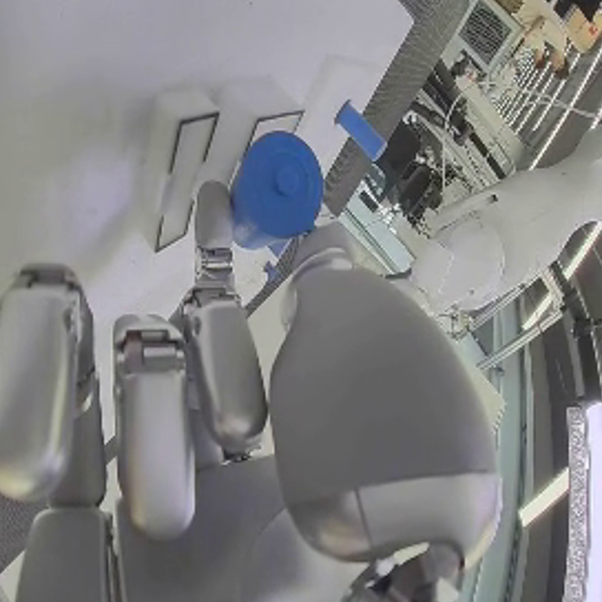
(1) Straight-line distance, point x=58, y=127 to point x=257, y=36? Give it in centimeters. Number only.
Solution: 8
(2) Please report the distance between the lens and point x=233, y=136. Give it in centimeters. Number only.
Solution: 11
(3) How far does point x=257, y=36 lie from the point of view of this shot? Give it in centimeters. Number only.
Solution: 10
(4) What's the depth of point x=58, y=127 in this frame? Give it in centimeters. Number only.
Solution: 6
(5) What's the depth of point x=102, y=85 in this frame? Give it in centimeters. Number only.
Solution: 6
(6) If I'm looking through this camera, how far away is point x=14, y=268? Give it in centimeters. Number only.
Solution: 7
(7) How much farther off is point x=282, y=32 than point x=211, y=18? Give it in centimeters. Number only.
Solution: 3
